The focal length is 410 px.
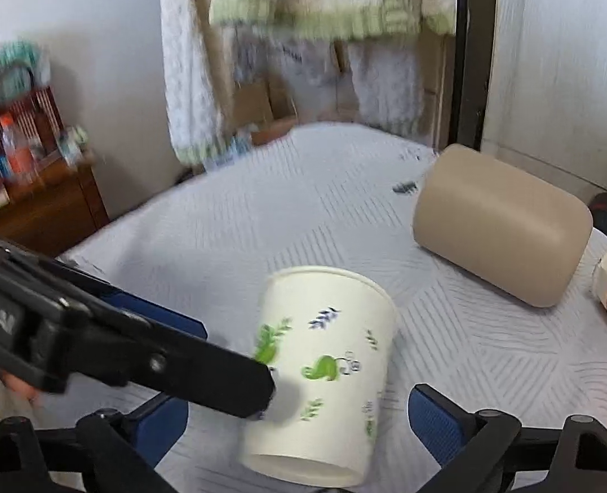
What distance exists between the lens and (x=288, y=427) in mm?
141

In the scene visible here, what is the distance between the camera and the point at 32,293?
6.7 cm

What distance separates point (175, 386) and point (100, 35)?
4.580 feet

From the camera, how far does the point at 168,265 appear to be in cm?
29.7

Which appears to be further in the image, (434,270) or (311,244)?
(311,244)

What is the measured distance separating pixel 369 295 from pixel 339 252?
0.123m

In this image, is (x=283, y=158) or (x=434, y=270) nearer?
(x=434, y=270)

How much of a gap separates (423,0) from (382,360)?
2.675ft

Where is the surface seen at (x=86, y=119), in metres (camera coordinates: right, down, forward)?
(-0.711, -0.440, 1.218)

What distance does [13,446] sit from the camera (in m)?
0.066

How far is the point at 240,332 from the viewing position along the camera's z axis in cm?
24.5

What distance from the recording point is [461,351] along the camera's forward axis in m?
0.225

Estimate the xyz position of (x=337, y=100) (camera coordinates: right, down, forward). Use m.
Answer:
(0.110, -0.481, 1.314)

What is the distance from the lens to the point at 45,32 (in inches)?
38.78

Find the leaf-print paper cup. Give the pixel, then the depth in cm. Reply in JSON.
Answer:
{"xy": [320, 373], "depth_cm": 15.2}

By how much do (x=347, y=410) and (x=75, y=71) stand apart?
1.376m

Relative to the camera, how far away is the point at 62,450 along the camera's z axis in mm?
72

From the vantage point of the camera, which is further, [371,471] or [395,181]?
[395,181]
